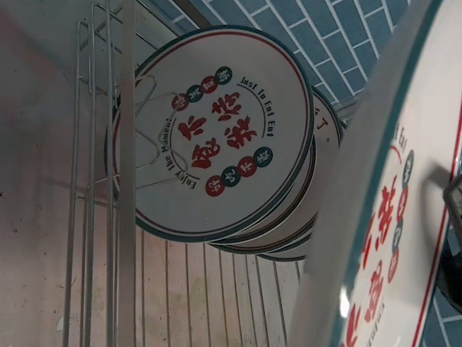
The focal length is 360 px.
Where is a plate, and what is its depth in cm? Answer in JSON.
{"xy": [222, 110], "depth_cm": 35.4}
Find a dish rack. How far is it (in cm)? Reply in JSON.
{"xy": [190, 308], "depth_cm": 40.3}
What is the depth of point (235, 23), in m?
0.62
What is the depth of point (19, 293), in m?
0.26
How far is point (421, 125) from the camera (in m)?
0.16
